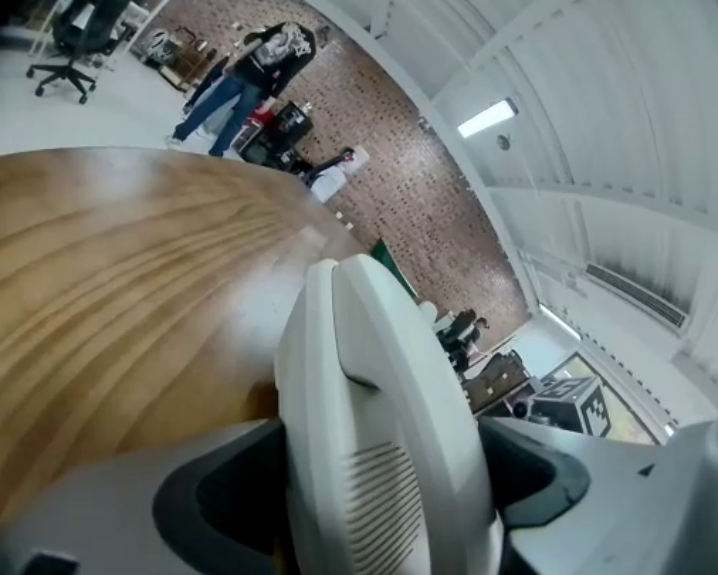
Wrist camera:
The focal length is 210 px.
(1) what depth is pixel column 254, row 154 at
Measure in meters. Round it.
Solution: It's about 2.60 meters away.
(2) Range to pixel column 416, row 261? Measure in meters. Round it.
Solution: 3.60 meters, roughly.
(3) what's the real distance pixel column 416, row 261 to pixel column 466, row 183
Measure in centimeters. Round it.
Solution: The distance is about 155 centimeters.
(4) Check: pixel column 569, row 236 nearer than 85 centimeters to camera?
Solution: no
